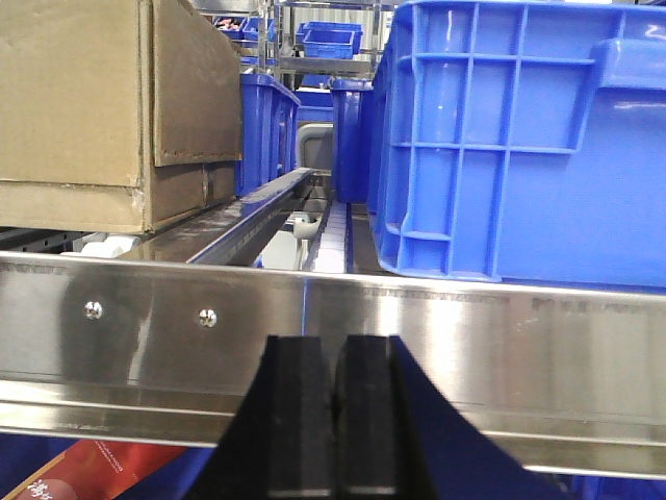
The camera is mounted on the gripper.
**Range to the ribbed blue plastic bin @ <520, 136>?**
Around 11.3 in

